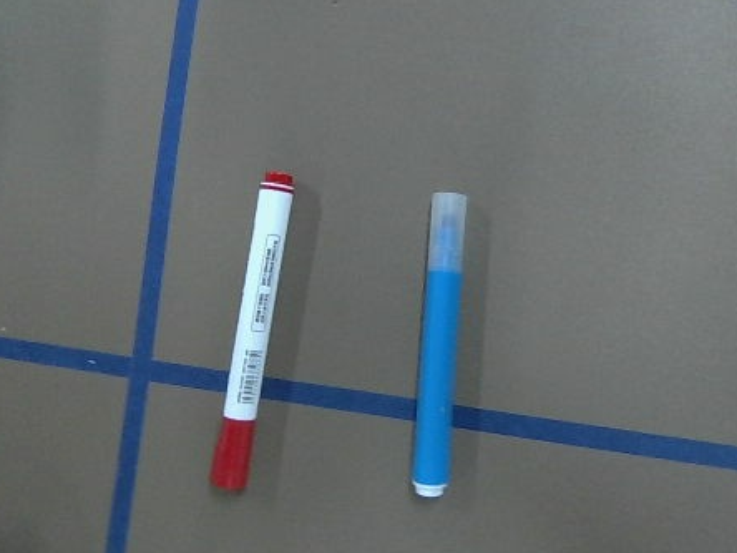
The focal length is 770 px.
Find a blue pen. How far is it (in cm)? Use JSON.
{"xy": [432, 457], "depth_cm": 33.2}
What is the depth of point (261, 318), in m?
0.347
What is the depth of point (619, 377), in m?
0.338
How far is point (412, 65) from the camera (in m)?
0.364
